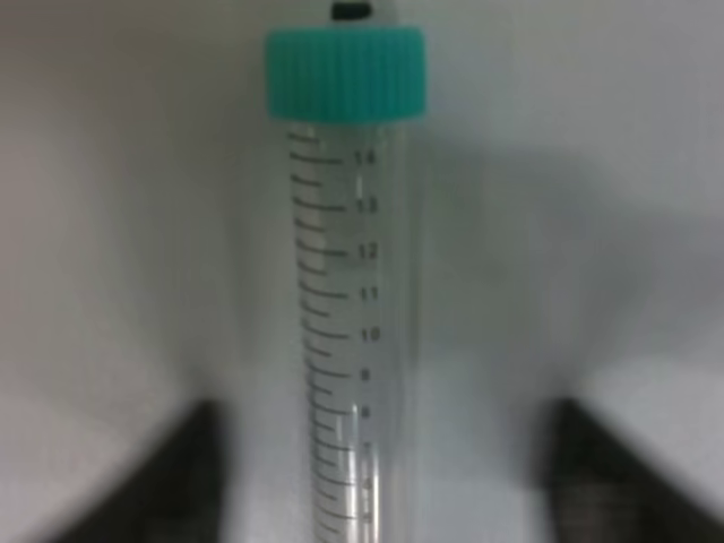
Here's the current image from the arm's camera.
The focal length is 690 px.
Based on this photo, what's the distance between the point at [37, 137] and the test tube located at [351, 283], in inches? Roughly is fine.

2

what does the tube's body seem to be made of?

it looks like clear plastic.

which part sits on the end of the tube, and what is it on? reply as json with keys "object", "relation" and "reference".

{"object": "cap", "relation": "on", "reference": "tube"}

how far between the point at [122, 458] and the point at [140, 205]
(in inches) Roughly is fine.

2

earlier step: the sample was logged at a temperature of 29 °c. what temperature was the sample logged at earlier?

the sample was logged at 29 °c.

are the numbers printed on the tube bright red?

no, the numbers on the tube are dark, not bright red.

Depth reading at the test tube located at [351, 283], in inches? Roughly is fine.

4

